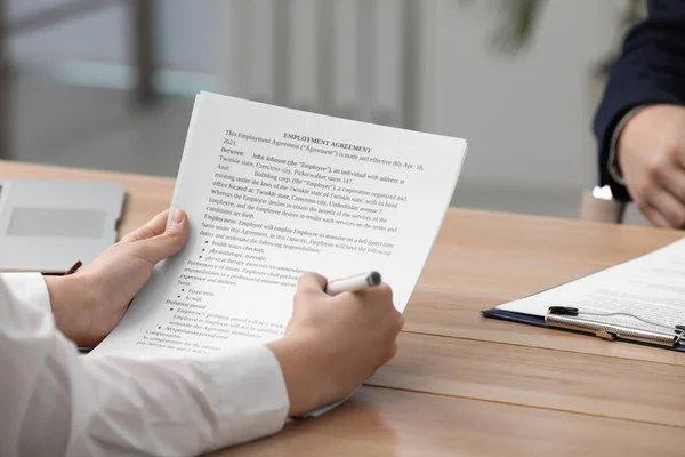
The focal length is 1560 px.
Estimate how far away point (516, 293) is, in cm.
138.2
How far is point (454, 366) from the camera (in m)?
1.211
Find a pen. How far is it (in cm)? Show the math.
Location: (353, 283)
Endpoints: (325, 289), (381, 278)
Apparent size = √((381 - 325)² + (289 - 278)²) = 57 px
Real size ≈ 4.2 cm
Distance = focal length · real size / apparent size = 1560 · 4.2 / 57 = 114.9 cm
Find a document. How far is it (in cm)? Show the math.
Location: (285, 223)
Endpoints: (97, 350), (464, 141)
Apparent size = √((464 - 97)² + (350 - 141)²) = 422 px
Real size ≈ 33.2 cm
Distance = focal length · real size / apparent size = 1560 · 33.2 / 422 = 122.7 cm
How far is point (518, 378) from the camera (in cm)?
118.7
